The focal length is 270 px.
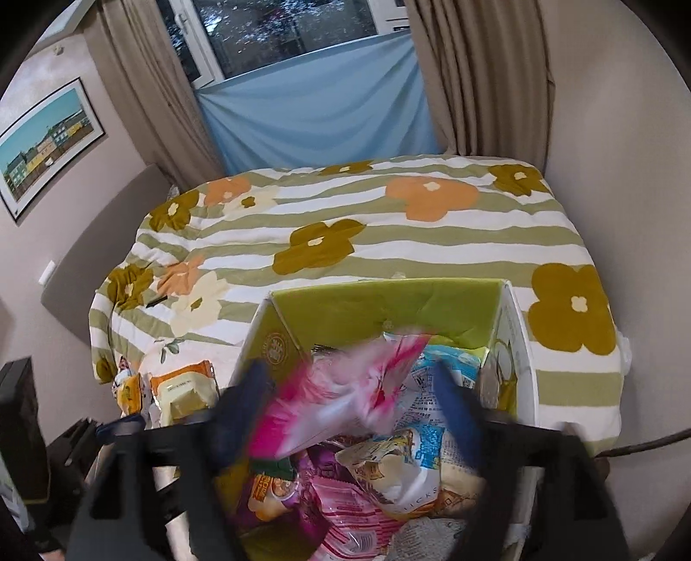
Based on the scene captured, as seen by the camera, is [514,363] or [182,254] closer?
[514,363]

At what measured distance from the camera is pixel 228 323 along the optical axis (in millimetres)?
710

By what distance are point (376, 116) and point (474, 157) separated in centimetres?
52.7

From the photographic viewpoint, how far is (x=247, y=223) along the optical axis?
95.0 centimetres

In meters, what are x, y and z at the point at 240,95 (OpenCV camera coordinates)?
(-0.576, -1.090, 1.055)

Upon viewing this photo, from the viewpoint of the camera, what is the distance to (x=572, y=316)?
43.1 centimetres

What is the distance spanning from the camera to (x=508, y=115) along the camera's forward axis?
0.823 metres

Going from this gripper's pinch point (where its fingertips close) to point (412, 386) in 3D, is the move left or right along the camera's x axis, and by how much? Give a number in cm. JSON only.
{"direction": "right", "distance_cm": 5.5}

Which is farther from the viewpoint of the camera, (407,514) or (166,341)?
(166,341)

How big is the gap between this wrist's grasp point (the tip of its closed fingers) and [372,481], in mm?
77

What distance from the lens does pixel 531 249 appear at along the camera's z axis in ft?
1.869

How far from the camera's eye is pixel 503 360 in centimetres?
21.1

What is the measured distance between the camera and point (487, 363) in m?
0.260

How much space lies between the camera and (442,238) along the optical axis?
68.9 cm

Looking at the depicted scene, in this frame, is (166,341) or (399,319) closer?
(399,319)

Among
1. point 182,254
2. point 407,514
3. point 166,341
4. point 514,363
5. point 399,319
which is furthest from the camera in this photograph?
point 182,254

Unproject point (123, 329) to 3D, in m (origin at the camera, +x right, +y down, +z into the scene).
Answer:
(-0.888, 0.137, 0.771)

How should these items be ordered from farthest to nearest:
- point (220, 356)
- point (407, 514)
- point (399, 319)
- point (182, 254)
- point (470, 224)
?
point (182, 254) > point (470, 224) > point (220, 356) > point (399, 319) > point (407, 514)

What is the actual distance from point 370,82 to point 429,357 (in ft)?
4.258

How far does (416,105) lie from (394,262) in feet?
3.046

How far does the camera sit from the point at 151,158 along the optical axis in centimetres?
117.3

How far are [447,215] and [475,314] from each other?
22.42 inches

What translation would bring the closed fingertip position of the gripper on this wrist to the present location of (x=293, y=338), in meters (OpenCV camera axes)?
(-0.065, 0.016, 0.184)

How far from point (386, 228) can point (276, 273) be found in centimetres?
35.1

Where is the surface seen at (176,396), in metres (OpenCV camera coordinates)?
(-0.242, 0.145, 0.300)

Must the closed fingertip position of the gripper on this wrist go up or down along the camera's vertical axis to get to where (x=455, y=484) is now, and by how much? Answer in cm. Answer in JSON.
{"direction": "down", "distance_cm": 9.4}

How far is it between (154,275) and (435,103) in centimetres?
140.3
